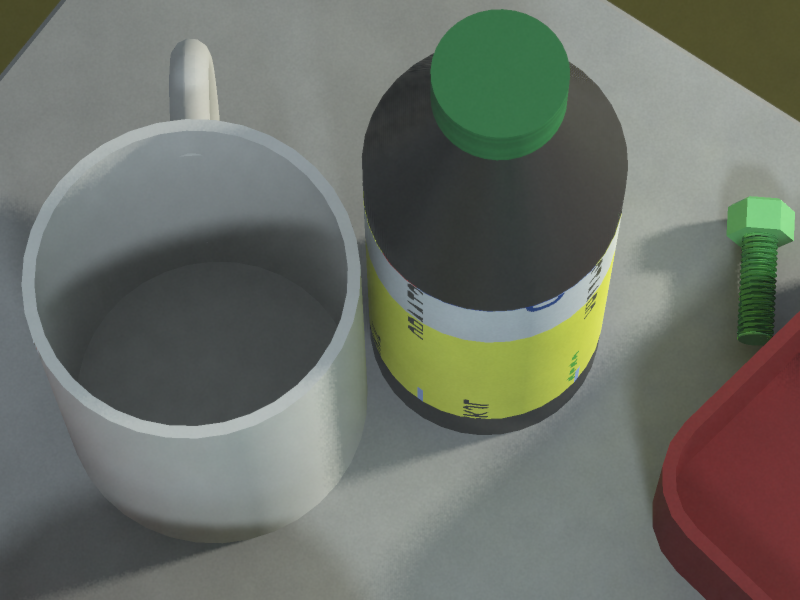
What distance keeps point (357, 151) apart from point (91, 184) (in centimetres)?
11.6

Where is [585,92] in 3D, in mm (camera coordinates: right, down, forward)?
(42, -47, 687)

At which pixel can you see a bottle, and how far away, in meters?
(491, 225), 0.674 meters

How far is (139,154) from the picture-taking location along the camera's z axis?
0.730m

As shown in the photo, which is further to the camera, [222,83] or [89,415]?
[222,83]

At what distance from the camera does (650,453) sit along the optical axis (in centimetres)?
79.6

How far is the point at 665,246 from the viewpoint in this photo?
815 millimetres

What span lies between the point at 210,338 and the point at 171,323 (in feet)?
0.037

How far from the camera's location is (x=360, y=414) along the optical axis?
2.561 feet

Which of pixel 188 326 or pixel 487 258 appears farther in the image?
pixel 188 326

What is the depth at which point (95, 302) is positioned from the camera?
79.0 cm

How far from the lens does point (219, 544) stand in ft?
2.589

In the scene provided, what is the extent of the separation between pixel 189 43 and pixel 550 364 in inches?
4.74

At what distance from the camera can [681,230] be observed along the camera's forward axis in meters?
0.817

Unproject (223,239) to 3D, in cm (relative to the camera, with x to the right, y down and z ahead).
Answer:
(-4.6, -1.6, 79.4)

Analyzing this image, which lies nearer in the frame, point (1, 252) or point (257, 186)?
point (257, 186)

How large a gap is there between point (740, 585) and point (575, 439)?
0.071 m

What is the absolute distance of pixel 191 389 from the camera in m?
0.799
